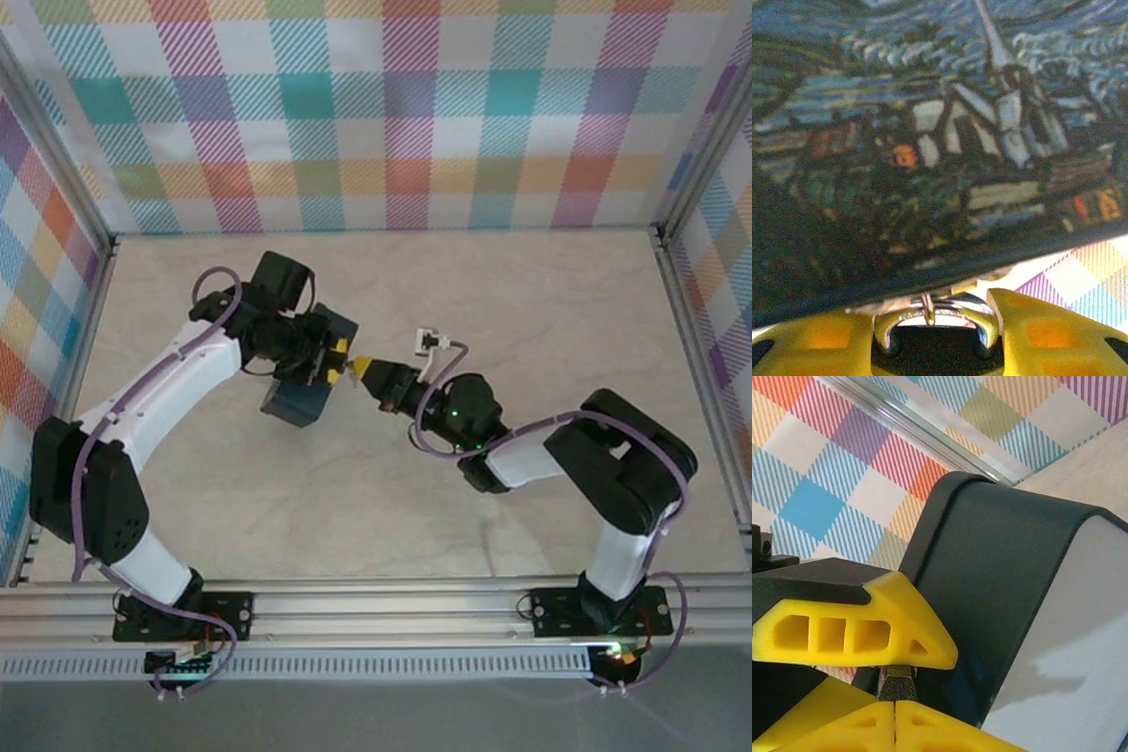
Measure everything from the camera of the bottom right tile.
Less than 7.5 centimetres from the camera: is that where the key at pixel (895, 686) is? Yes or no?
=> No
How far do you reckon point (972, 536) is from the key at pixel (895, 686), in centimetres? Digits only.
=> 6.7
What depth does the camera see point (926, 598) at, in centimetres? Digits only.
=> 15.7
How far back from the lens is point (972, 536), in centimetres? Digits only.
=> 14.6
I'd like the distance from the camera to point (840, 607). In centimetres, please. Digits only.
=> 10.6
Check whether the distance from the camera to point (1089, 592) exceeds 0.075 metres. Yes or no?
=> Yes
